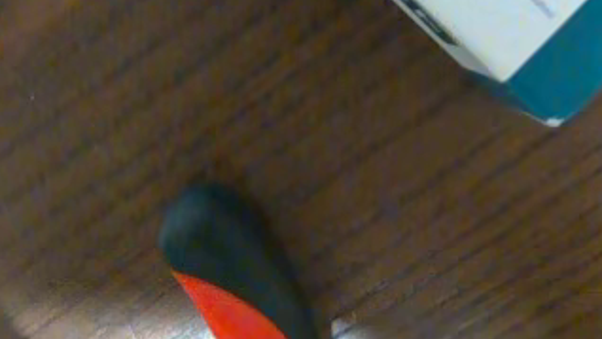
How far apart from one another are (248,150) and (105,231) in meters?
0.024

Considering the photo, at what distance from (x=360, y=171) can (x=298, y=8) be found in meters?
0.022

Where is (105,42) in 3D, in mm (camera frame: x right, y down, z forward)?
(-25, -16, 82)

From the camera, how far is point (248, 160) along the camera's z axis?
0.276 ft

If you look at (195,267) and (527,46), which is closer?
(527,46)

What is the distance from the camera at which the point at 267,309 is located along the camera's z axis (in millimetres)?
82

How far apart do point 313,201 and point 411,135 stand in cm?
1.6

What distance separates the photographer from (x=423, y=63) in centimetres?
7.9

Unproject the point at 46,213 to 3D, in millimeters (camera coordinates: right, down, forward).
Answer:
(-36, 6, 88)

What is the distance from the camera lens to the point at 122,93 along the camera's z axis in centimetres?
8.3

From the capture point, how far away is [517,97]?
2.36 inches

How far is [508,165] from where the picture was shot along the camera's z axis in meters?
0.082

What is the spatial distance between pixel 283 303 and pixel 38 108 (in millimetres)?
42

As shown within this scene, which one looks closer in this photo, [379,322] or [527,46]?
[527,46]

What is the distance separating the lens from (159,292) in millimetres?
90

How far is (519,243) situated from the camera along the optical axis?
0.277 feet

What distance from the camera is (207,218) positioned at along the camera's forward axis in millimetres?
81

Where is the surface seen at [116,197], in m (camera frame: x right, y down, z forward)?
(-0.025, 0.004, 0.087)

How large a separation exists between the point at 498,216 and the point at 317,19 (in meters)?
0.036

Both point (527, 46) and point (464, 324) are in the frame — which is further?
point (464, 324)
